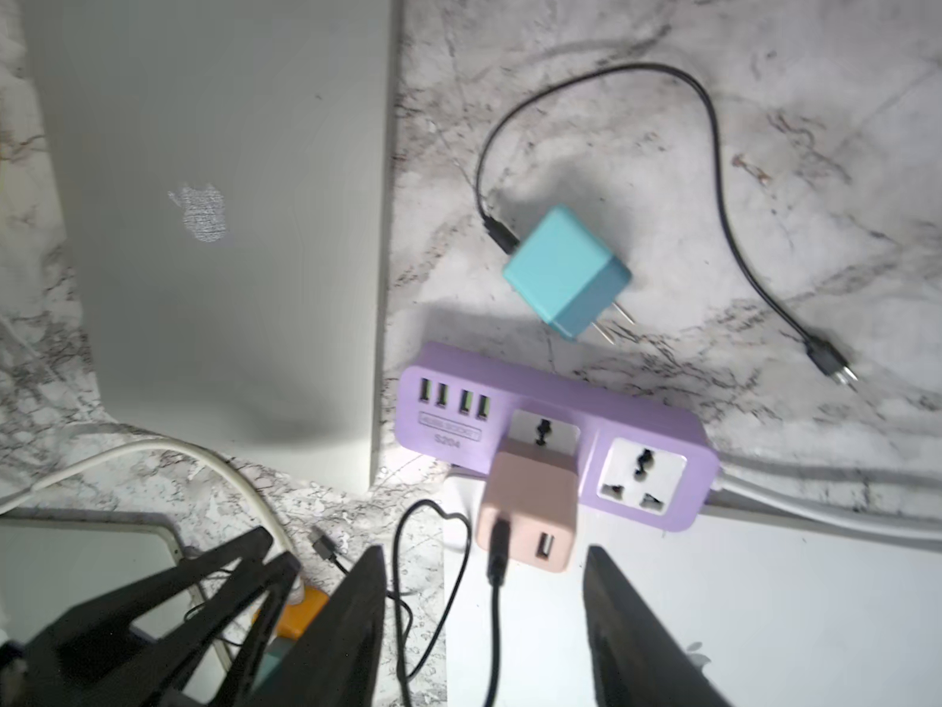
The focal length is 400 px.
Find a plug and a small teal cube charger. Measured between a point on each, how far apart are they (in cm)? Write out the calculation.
Plug: pixel (530, 497), depth ≈ 17.2 cm
Small teal cube charger: pixel (566, 271), depth ≈ 17.6 cm
Difference in the image plane ≈ 9.3 cm
Depth difference = 17.6 − 17.2 = 0.4 cm
Distance = √(difference in the image plane² + depth difference²) = √(9.3² + 0.4²) = 9.3 cm
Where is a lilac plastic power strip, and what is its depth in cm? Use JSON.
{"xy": [455, 435], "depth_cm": 21.1}
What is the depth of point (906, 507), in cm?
20.4
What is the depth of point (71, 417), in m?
0.311
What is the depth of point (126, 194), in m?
0.231
